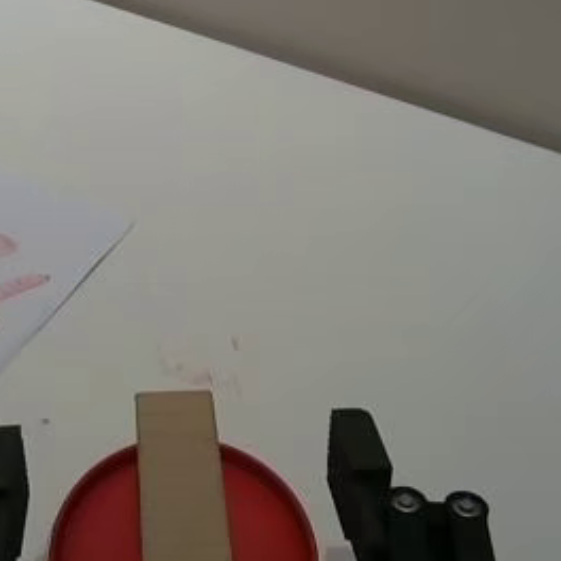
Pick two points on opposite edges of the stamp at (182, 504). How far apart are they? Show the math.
True span ≈ 1.6 cm
Edge pixels: (141, 507), (226, 501)
Span in the image = √((226 − 141)² + (507 − 501)²) = 85 px
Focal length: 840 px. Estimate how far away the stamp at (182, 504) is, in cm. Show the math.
Distance = focal length × true span / span in the image = 840 × 1.6 / 85 = 15.8 cm
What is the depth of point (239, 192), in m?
0.31
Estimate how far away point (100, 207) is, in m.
0.30
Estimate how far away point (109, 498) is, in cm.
20.5
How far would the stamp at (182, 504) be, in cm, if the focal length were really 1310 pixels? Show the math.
Distance = focal length × true span / span in the image = 1310 × 1.6 / 85 = 24.7 cm
